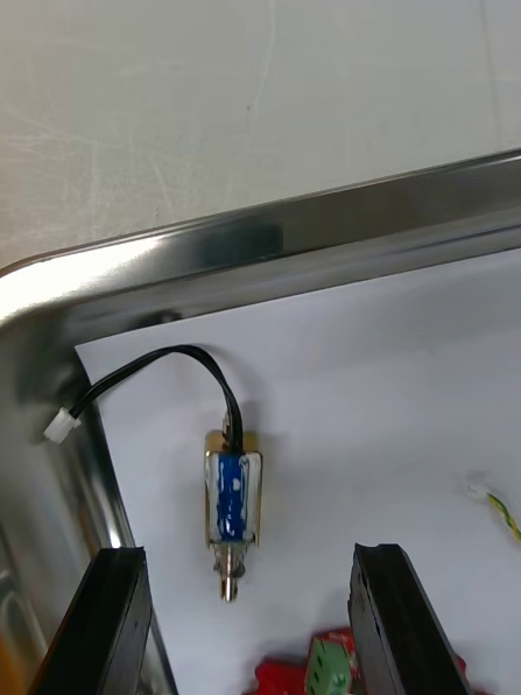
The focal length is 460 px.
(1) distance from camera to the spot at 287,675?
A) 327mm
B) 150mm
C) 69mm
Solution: B) 150mm
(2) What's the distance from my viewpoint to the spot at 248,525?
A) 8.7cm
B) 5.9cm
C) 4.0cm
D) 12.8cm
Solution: D) 12.8cm
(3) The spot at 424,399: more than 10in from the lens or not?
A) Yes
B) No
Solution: B) No
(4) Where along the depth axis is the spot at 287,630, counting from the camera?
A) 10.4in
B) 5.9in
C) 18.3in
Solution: B) 5.9in
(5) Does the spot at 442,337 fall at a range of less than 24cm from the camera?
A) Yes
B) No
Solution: A) Yes
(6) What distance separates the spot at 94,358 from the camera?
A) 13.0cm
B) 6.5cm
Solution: A) 13.0cm
